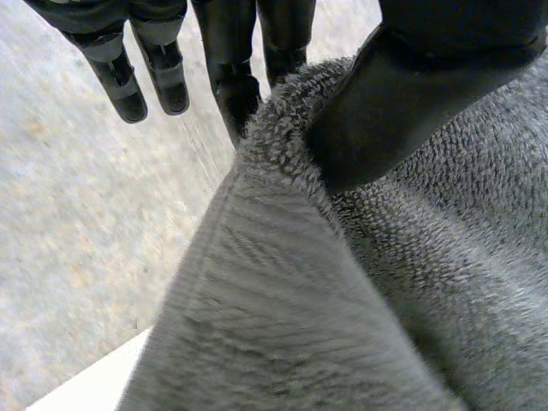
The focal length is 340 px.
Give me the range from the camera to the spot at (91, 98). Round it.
0.60 metres

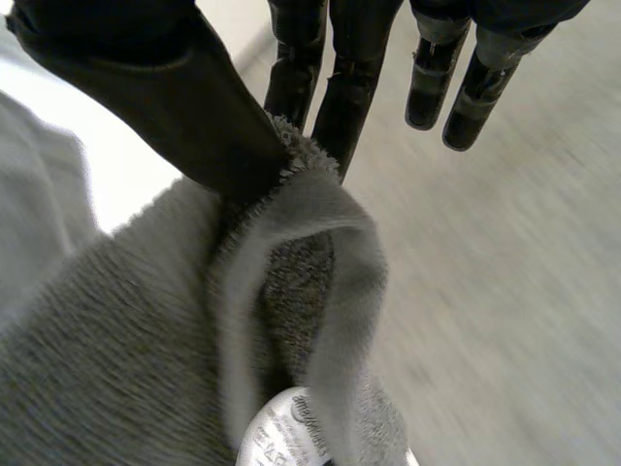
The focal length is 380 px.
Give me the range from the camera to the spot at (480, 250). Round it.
0.56 metres

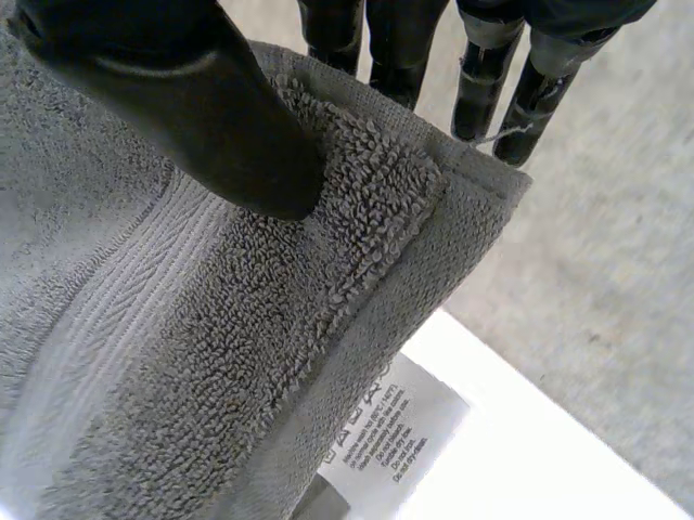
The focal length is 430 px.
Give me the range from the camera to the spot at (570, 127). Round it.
0.57 metres

